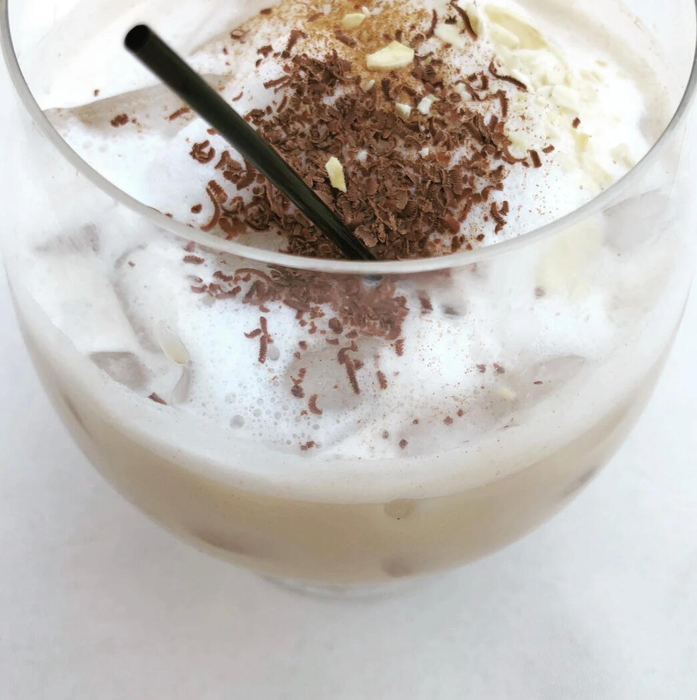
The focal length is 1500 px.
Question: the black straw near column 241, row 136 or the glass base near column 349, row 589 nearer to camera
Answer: the black straw

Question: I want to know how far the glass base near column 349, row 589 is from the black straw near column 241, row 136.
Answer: 0.099 metres

